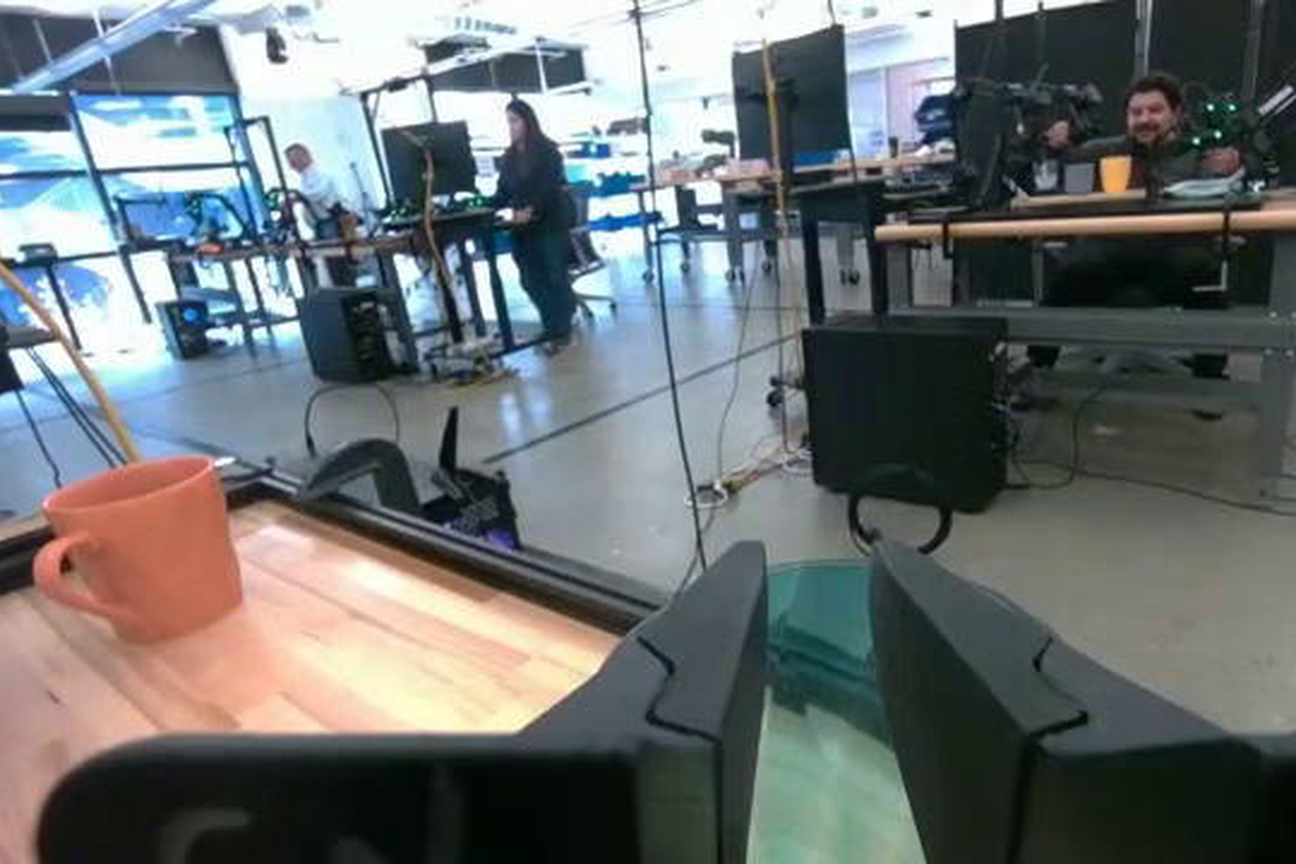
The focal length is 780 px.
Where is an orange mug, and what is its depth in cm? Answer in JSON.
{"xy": [140, 519], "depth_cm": 45.9}
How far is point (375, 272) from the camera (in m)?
4.01
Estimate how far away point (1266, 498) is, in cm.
240.4
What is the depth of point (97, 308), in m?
5.09
